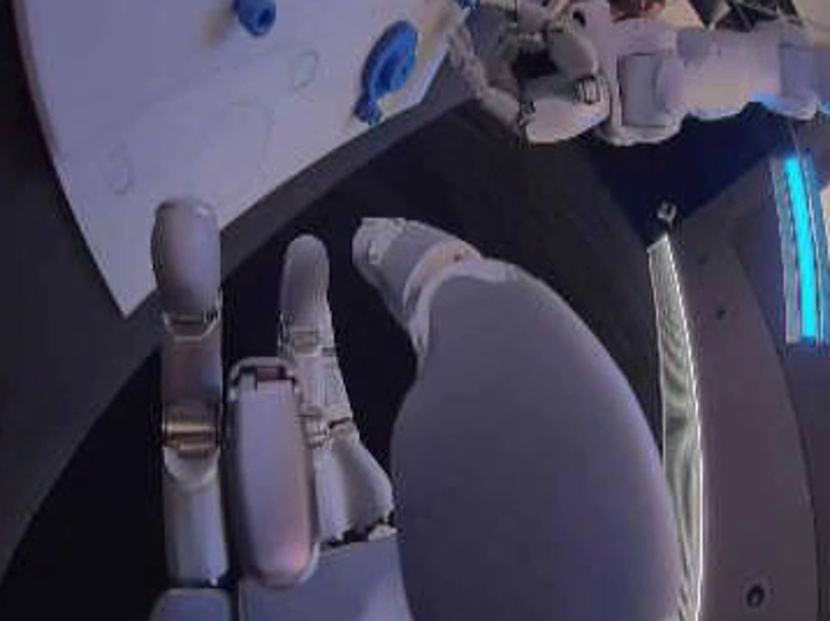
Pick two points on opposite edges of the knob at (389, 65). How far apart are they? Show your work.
Real size ≈ 7.9 cm
Endpoints: (361, 122), (410, 24)
Size in the image = √((410 - 361)² + (122 - 24)²) = 110 px
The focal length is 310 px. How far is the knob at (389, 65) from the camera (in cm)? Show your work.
Distance from the camera = focal length · real size / size in the image = 310 · 7.9 / 110 = 22.3 cm
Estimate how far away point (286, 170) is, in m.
0.222
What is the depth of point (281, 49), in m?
0.125
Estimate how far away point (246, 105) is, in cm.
13.5
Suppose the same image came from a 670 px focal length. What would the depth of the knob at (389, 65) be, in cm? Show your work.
Distance from the camera = focal length · real size / size in the image = 670 · 7.9 / 110 = 48.1 cm
